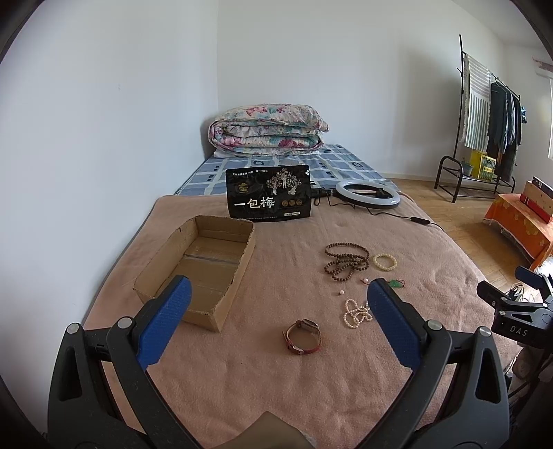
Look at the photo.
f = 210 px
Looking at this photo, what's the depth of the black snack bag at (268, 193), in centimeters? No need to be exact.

59 cm.

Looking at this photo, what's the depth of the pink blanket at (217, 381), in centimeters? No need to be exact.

23 cm.

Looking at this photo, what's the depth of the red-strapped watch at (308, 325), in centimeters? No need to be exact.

31 cm.

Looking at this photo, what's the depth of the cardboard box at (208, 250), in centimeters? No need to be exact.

48 cm.

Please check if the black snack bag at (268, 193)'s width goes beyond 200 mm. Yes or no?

No.

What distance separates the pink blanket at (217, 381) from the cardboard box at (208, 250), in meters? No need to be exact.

0.31 m.

